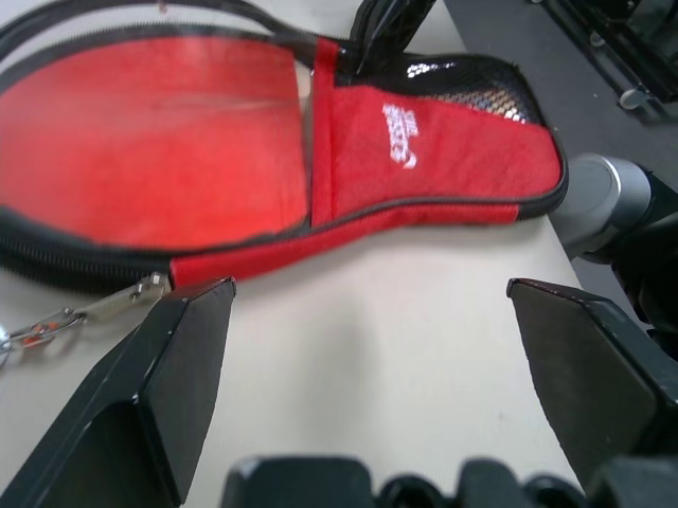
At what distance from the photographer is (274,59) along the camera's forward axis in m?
0.22

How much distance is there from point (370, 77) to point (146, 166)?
0.398 ft

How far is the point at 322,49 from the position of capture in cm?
22.0

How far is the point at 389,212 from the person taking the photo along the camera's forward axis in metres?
0.17

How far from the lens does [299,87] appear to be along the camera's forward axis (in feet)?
0.71

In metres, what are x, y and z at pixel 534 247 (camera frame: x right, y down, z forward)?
(0.091, -0.004, 0.194)

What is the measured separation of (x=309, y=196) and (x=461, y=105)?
9.7 centimetres

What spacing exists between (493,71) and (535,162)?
0.06 meters

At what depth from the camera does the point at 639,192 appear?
0.32m

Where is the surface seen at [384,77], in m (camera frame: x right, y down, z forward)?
(0.024, -0.095, 0.220)

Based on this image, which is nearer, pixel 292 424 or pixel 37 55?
pixel 292 424

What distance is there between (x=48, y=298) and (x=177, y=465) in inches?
4.35

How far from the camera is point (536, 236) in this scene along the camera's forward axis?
19.8cm

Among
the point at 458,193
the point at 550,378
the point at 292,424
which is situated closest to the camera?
the point at 550,378

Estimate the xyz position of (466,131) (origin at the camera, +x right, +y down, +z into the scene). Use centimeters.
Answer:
(6.1, -6.0, 19.9)

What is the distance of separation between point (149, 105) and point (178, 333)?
16.4 cm

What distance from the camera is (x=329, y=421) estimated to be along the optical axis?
5.48 inches

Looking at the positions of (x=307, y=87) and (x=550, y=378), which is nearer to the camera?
(x=550, y=378)

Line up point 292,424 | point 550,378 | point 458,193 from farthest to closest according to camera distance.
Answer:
point 458,193 > point 292,424 > point 550,378

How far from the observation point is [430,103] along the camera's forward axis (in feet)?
0.67

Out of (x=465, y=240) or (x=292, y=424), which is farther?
(x=465, y=240)

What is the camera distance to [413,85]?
21.8 cm

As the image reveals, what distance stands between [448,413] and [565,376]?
7.7 cm
